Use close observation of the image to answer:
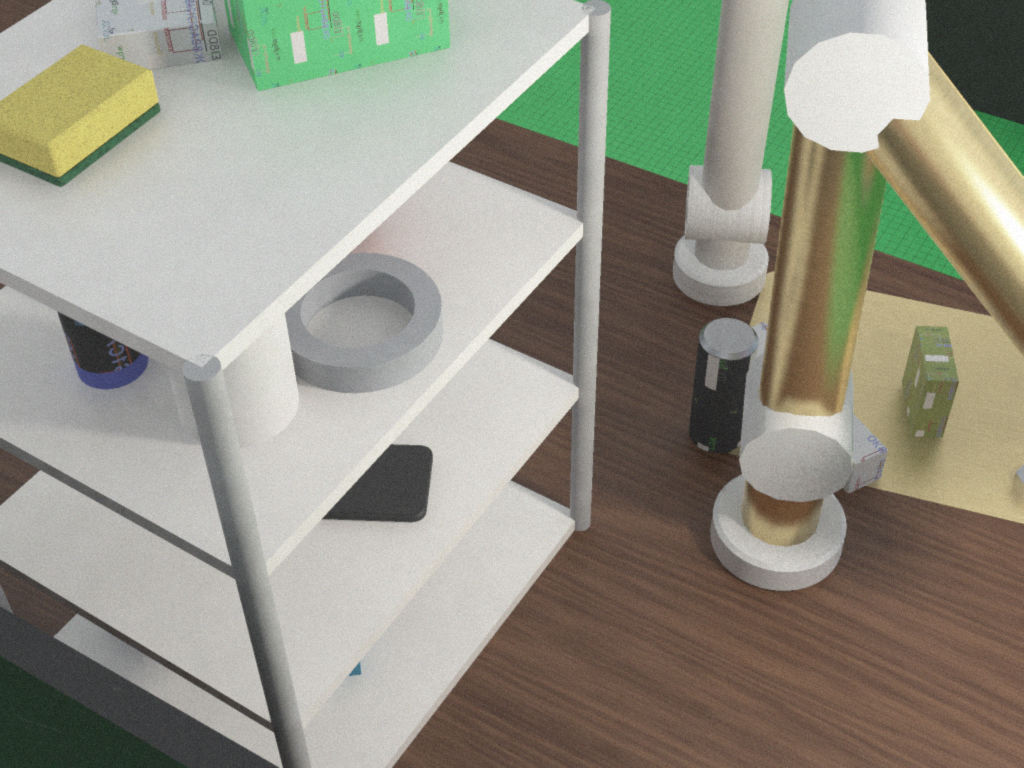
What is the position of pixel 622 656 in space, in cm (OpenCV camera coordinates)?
(9.3, 22.9, 122.3)

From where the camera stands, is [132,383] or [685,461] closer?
[132,383]

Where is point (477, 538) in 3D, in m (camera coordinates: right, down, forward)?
(-0.031, 0.138, 1.296)

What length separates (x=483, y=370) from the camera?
1198mm

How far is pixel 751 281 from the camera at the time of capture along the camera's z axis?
150.0cm

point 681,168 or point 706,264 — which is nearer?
point 706,264

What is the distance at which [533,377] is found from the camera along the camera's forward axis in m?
1.192

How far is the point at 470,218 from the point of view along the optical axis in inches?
41.89

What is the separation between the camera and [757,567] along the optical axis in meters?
1.248

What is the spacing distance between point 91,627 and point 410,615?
0.890ft

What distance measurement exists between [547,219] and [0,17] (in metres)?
1.177

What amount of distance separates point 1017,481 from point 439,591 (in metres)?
0.541

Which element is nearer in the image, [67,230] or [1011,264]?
[67,230]

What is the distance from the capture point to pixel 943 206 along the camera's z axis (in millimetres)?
927

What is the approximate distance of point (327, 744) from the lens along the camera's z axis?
115.4 cm

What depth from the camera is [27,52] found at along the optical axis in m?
0.913

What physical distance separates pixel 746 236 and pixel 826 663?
0.456m
